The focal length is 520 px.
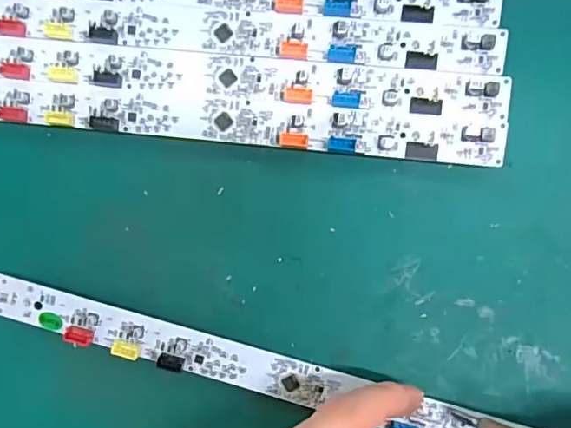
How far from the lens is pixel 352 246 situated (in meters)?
0.264

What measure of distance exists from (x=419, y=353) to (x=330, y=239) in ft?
0.236

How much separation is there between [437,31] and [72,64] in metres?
0.178

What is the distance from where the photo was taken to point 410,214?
26.4 centimetres

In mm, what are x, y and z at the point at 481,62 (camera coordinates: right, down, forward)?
(91, -69, 259)

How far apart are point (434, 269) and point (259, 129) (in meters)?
0.110

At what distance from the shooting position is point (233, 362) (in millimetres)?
249

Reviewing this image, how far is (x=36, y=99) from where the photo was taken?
263 millimetres

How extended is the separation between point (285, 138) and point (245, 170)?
0.027 meters

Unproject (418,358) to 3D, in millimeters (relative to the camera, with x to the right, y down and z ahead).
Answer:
(66, 72, 257)

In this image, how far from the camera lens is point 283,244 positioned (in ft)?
0.871

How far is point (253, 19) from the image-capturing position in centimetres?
26.3

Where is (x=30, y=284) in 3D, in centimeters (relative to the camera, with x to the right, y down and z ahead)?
(-12.9, 3.6, 25.4)

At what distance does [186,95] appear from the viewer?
0.859 ft

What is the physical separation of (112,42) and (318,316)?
0.563 ft

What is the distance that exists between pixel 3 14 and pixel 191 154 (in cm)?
11.8

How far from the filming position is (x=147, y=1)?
0.266 m

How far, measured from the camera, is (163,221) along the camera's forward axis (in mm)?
266
